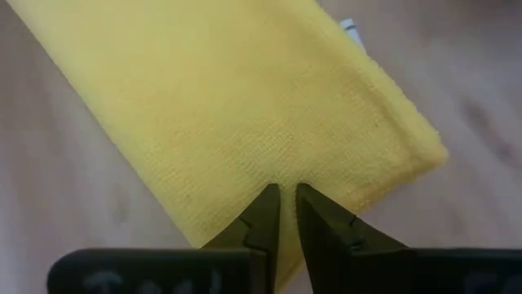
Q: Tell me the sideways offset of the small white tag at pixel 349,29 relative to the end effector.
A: 28 mm right
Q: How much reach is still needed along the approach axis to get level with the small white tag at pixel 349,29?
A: 31 mm
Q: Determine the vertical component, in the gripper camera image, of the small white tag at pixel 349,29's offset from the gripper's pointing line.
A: 64 mm up
